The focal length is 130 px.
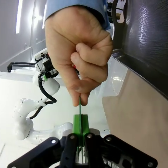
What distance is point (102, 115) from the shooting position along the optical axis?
202.6 cm

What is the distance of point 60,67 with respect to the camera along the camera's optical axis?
0.19 metres

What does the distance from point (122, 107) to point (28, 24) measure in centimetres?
379.9

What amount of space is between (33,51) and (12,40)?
5.599 ft

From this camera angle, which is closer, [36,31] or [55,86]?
[55,86]

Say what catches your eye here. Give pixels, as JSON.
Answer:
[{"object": "board", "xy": [79, 104]}, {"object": "tray", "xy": [156, 52]}]

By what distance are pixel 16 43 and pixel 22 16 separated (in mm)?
746

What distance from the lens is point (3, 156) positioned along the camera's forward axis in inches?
86.65

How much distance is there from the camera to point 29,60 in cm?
390.2

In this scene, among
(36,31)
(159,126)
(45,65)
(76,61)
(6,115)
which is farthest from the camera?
(36,31)

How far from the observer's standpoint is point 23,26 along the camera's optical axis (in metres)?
2.99

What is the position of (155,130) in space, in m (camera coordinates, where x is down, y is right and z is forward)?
(0.122, 0.191, 0.284)

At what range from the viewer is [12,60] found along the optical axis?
2675mm

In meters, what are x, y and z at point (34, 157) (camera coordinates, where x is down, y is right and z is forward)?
(0.055, -0.037, 0.078)

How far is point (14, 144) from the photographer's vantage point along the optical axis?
8.156ft

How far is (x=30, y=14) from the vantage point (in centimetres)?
319.7

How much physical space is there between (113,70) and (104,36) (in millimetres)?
330

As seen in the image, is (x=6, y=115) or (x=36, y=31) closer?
(x=6, y=115)
